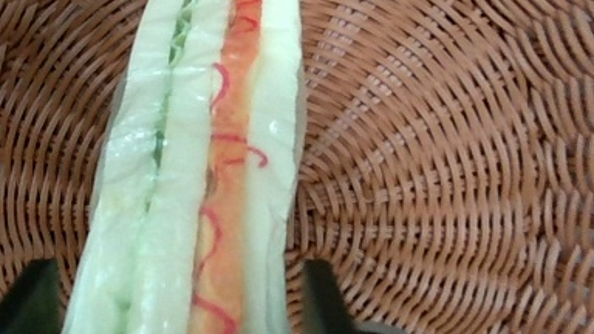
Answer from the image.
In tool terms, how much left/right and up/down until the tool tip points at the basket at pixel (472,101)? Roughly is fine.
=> Roughly 0.10 m to the right and 0.04 m up.
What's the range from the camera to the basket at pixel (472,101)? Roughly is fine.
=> 0.22 m or so.
